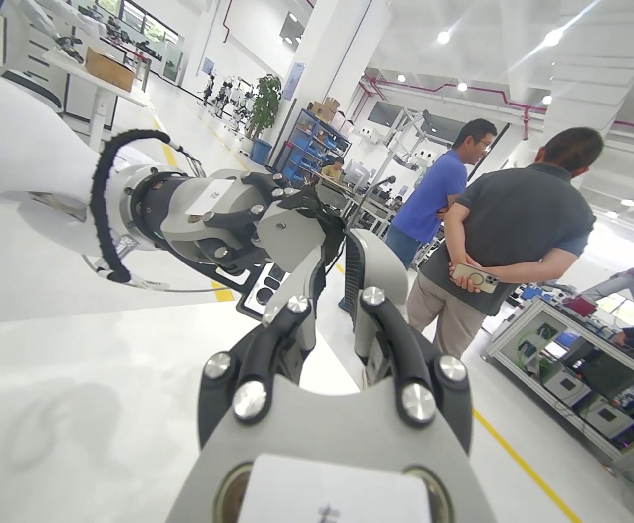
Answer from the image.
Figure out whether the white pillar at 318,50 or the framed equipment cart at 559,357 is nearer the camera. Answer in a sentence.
The framed equipment cart at 559,357 and the white pillar at 318,50 differ in depth, and the closer of them is the framed equipment cart.
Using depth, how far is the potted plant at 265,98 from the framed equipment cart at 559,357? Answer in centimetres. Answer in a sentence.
The direct distance between the potted plant at 265,98 and the framed equipment cart at 559,357 works out to 659.6 cm.
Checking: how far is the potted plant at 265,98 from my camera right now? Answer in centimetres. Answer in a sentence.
Along the camera's viewing axis, the potted plant at 265,98 is 490.2 cm out.
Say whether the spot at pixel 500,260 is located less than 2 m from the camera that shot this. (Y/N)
Y.
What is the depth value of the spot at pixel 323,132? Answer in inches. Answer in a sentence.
The z-distance from the camera to the spot at pixel 323,132 is 194.5 in.
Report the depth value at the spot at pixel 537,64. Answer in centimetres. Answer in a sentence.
The distance from the camera to the spot at pixel 537,64 is 331.5 cm.
